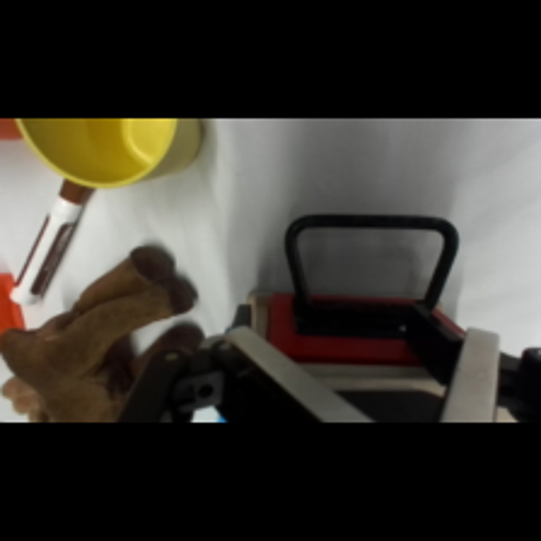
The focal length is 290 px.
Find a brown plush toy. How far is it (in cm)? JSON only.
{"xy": [97, 344], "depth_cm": 20.0}
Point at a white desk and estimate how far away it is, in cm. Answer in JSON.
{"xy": [363, 170], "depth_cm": 21.0}
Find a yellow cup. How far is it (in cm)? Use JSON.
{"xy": [109, 148], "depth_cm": 20.0}
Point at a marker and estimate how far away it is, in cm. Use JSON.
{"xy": [54, 242], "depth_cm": 22.9}
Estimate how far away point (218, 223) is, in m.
0.225
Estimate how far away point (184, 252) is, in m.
0.231
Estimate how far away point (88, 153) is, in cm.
18.3
